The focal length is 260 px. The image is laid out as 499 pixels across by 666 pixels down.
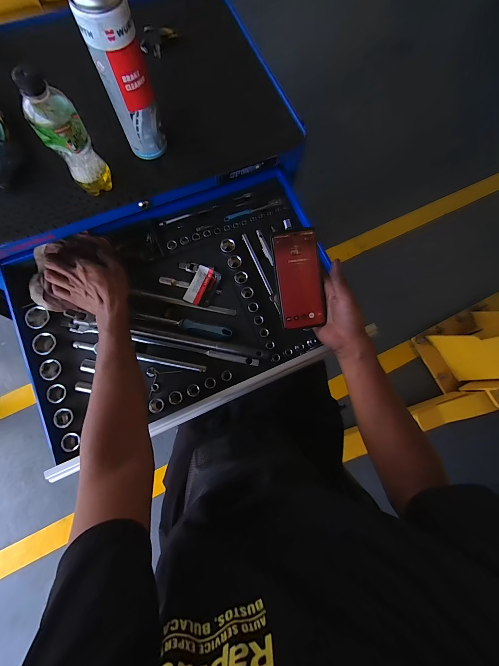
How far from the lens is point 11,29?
0.533 meters

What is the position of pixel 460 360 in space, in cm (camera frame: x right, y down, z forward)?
(117.8, 15.2, 148.2)

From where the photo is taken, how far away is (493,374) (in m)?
1.393

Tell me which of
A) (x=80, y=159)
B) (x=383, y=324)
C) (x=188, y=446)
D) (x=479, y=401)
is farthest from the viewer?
(x=383, y=324)

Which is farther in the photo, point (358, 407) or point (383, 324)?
point (383, 324)

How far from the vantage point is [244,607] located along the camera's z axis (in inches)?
8.81

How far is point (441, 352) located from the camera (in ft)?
5.001

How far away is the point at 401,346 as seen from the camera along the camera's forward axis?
1.573 meters

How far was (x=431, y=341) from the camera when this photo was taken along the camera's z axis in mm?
1533

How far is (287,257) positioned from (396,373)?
150.6 centimetres

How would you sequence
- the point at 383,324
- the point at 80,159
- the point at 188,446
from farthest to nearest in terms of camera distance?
the point at 383,324 → the point at 188,446 → the point at 80,159

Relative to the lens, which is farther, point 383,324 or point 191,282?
point 383,324

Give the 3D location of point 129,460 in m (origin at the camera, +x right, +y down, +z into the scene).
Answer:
(-0.143, 0.153, 0.318)

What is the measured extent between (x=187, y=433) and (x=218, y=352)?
247mm

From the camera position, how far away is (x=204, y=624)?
0.216m

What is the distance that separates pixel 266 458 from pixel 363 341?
0.245 metres

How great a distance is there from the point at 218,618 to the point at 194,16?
961 mm

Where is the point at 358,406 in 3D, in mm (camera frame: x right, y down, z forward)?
(184, 124, 447)

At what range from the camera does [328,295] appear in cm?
46.1

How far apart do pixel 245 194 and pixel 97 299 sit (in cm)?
37.1

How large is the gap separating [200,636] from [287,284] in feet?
1.364

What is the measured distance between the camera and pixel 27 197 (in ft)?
1.448

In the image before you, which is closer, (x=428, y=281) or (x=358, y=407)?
(x=358, y=407)
